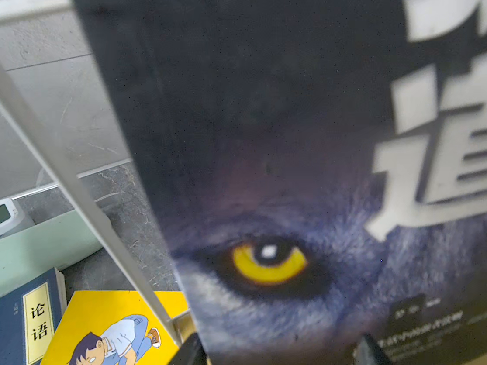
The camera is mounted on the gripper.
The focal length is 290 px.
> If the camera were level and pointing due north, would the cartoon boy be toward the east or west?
West.
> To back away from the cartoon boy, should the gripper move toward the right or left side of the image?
Right.
